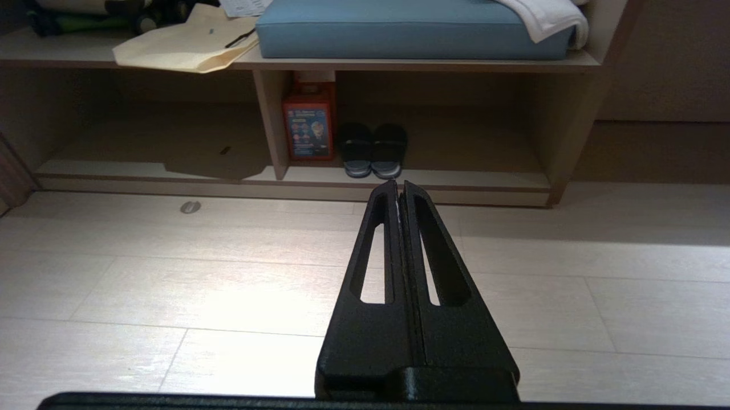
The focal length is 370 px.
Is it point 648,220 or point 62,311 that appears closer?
point 62,311

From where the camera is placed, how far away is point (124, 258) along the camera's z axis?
0.98 m

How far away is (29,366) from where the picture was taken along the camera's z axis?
76.7 cm

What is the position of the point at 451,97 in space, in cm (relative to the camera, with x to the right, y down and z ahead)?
(32.1, -41.9, 139.5)

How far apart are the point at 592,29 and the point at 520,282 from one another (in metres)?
0.62

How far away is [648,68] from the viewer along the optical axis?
4.288 feet

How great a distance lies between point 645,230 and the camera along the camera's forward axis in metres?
1.02

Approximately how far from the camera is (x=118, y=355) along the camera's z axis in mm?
778

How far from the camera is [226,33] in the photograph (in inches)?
39.23

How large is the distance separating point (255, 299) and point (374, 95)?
0.90 meters

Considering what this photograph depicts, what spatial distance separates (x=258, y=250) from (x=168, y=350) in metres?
0.31

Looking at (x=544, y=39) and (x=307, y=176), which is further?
(x=307, y=176)

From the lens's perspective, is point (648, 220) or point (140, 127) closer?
point (648, 220)

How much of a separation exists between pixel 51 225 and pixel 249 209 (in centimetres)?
57.6

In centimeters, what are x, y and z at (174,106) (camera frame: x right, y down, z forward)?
(-74.8, -39.9, 144.1)

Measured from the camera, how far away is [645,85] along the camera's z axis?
4.422 feet

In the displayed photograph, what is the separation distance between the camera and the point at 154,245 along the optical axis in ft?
3.31

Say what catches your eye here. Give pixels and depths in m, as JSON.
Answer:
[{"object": "shoe shelf", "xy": [473, 177], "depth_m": 1.100}]
